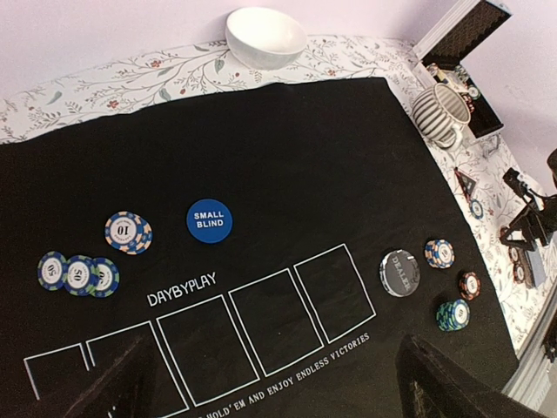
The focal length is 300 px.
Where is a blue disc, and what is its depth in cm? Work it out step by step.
Location: (210, 220)
Edges: (186, 221), (232, 221)
Apparent size = 232 - 186 = 46 px
True size ≈ 4.9 cm
Depth = focal length × true size / apparent size = 300 × 4.9 / 46 = 32.0 cm
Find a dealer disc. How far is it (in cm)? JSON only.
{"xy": [399, 273], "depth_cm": 34.6}
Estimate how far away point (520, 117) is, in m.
0.580
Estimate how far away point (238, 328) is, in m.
0.275
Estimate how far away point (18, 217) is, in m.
0.241
